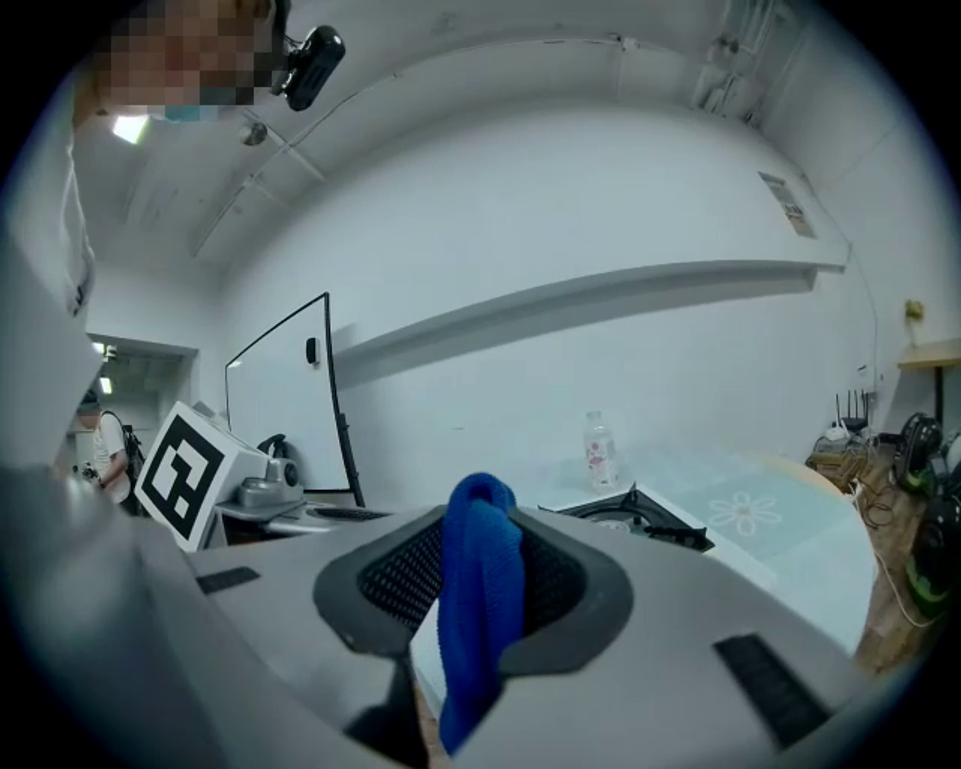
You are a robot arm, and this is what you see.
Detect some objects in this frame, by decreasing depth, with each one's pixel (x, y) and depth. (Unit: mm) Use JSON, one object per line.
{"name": "whiteboard", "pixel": [271, 386], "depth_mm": 923}
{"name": "clear plastic bottle", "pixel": [599, 446], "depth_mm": 546}
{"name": "black gas stove", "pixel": [634, 512], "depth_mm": 300}

